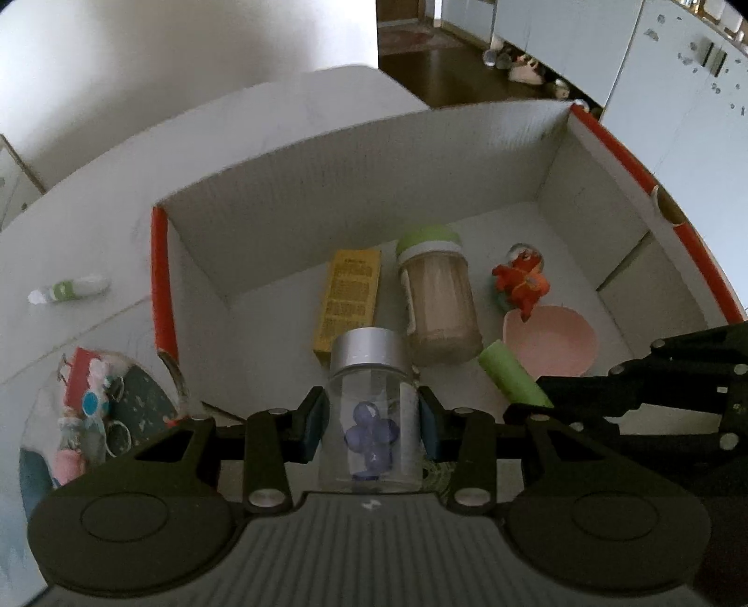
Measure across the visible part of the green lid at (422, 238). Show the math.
True size ~ 3.8 cm
Opposite edges: (397, 243), (456, 233)
Apparent size = sqrt((456 - 397)**2 + (243 - 233)**2) = 60 px
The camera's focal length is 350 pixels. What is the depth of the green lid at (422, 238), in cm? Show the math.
Depth = focal length * true size / apparent size = 350 * 3.8 / 60 = 22.2 cm
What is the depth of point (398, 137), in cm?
17.6
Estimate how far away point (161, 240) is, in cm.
14.6
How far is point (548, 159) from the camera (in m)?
0.225
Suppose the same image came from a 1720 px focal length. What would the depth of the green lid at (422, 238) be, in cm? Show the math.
Depth = focal length * true size / apparent size = 1720 * 3.8 / 60 = 108.9 cm
